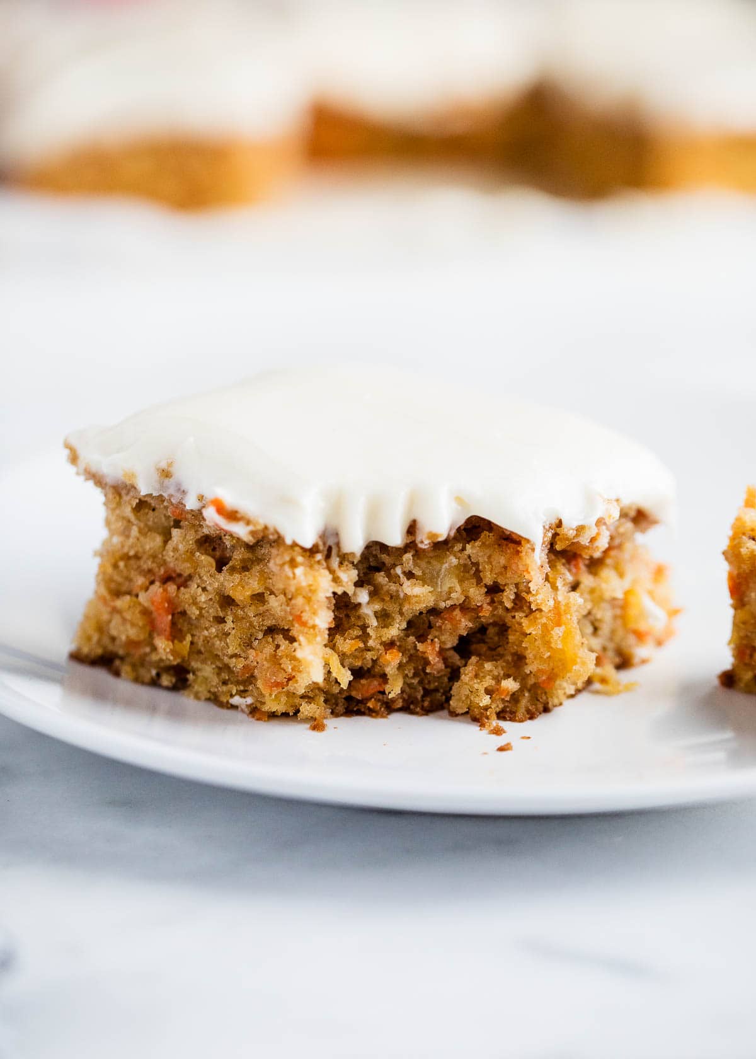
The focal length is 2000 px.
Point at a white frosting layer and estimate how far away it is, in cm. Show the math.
Location: (374, 459)
Edges: (69, 437), (670, 476)
Size in the image = √((670 - 69)² + (476 - 437)²) = 602 px
True size ≈ 7.8 cm
Depth = focal length · true size / size in the image = 2000 · 7.8 / 602 = 25.9 cm
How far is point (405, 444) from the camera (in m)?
0.259
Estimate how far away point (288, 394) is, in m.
0.271
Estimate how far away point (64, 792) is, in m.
0.244
